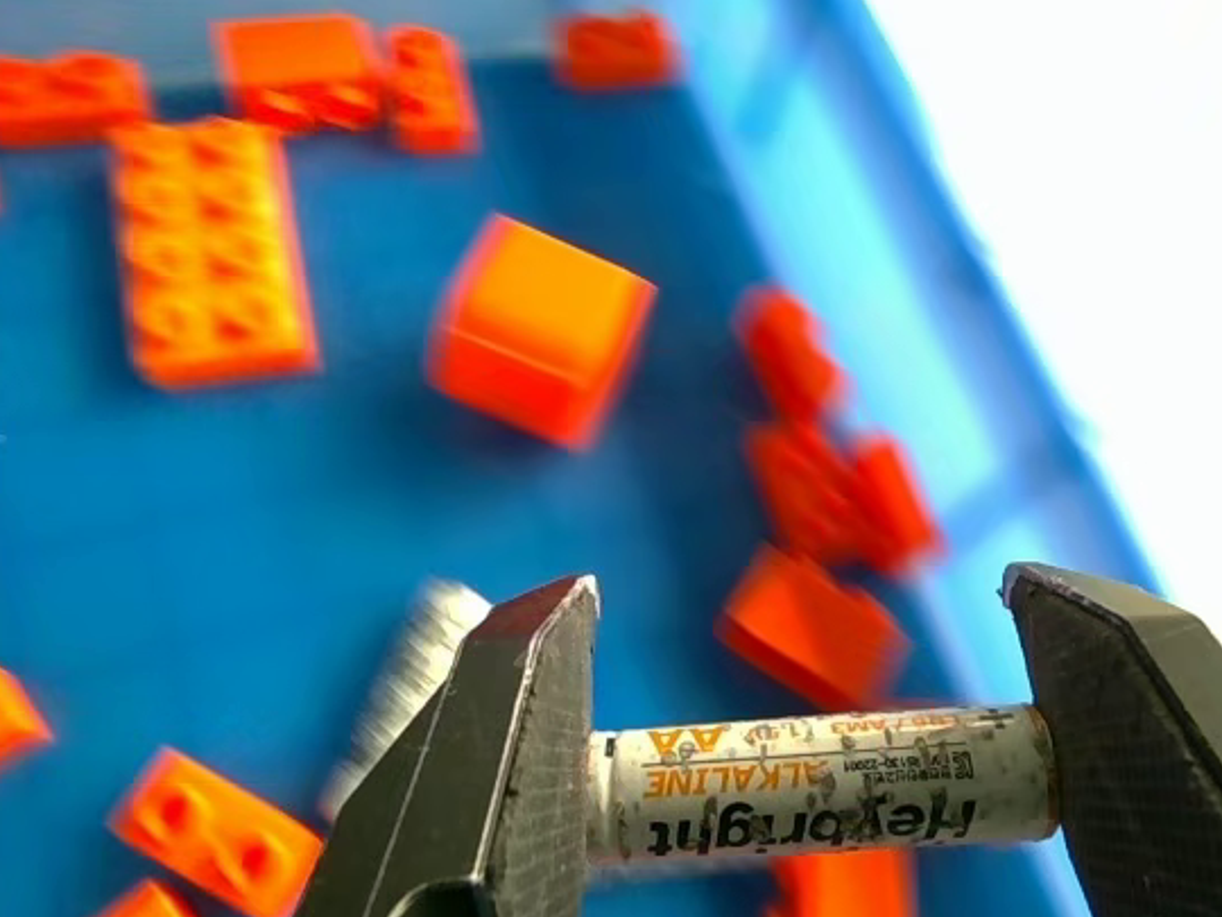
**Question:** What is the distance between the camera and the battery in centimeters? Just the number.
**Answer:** 9.1

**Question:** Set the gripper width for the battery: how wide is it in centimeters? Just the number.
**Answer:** 1.4

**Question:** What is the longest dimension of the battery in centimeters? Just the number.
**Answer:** 4.8

